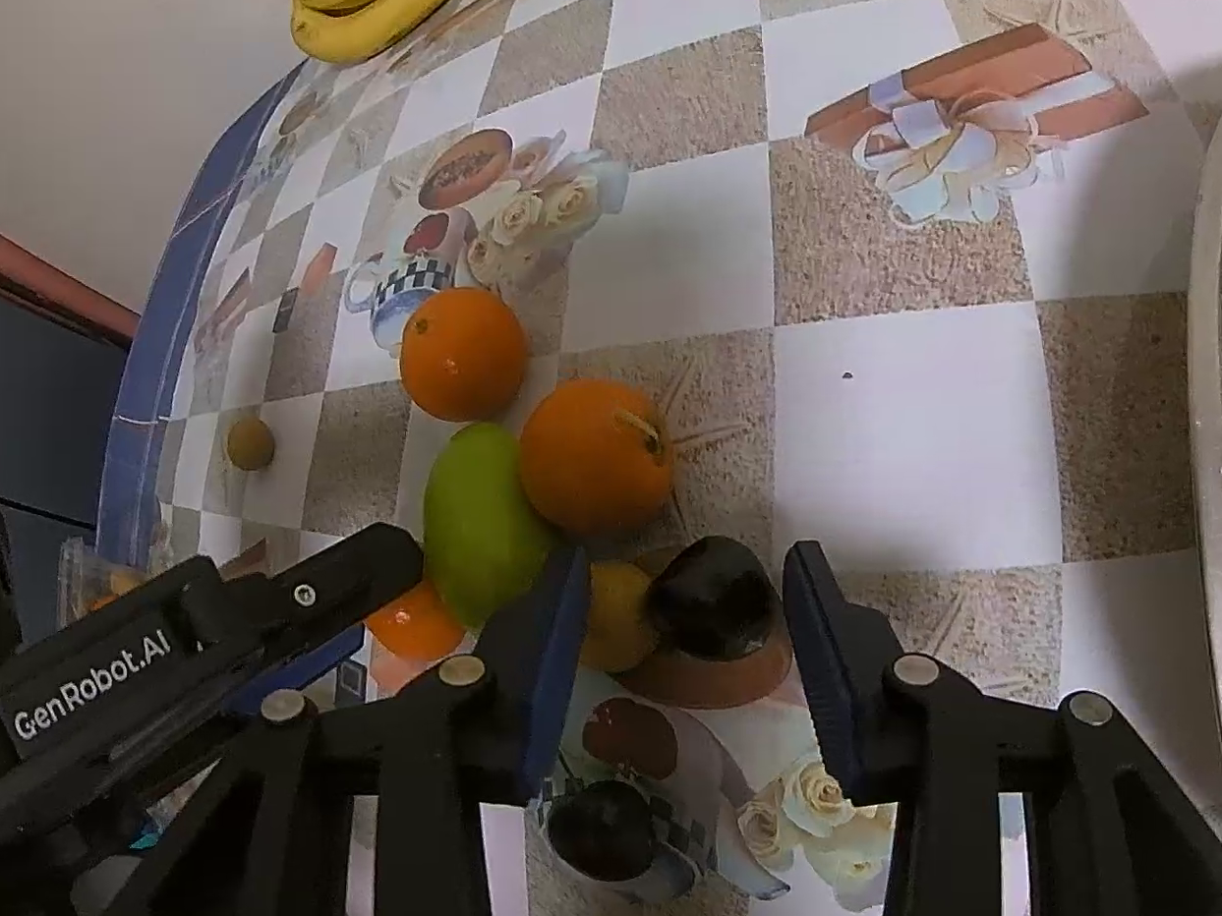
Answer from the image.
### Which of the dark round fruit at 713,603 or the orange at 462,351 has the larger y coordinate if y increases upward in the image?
The orange

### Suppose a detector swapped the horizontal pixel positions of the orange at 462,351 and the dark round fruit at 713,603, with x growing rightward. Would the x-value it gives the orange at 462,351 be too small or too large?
Too large

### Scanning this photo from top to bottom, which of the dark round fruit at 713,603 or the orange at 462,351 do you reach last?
The dark round fruit

